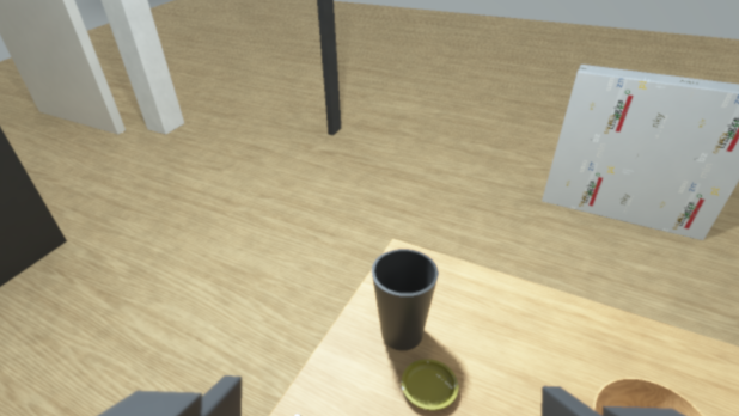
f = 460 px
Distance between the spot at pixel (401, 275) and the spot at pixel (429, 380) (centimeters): 11.3 cm
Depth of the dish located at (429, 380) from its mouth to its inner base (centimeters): 0.7 cm
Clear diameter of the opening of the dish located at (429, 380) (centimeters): 5.0 cm
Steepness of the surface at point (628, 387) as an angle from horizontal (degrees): 76°
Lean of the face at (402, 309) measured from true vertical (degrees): 6°
